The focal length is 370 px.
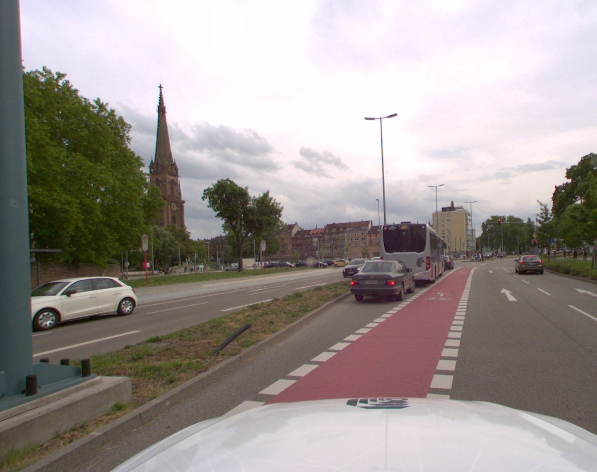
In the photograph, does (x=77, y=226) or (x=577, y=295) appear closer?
(x=577, y=295)

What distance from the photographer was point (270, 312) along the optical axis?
410 inches

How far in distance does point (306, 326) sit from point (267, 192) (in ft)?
129

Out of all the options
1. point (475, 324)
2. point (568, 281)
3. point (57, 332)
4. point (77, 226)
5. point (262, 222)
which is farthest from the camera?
point (262, 222)

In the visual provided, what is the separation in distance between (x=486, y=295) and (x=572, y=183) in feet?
233

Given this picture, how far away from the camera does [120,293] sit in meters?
14.0

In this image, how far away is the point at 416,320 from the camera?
8.40 metres

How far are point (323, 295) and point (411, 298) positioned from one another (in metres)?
3.61

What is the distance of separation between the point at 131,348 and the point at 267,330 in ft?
7.42

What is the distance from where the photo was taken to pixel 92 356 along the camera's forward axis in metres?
6.42

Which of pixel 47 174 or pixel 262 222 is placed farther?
pixel 262 222

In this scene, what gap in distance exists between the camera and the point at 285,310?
10840mm

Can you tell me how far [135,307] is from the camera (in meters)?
14.4

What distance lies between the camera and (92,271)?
4906cm

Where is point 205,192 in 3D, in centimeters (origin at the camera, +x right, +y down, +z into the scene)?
(-997, -477, 4586)

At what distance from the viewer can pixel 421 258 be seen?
17.6 meters

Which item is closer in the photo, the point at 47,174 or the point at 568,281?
the point at 568,281

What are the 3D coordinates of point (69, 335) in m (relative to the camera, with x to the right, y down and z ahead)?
(-5.42, 2.44, 10.34)

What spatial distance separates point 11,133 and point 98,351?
196 inches

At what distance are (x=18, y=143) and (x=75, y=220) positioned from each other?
31.4 m

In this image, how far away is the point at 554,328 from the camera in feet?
21.9

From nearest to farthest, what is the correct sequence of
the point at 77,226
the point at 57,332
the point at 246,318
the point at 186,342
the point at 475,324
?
1. the point at 186,342
2. the point at 475,324
3. the point at 246,318
4. the point at 57,332
5. the point at 77,226

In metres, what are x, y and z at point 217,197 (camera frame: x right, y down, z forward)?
(-8.76, -4.30, 46.19)
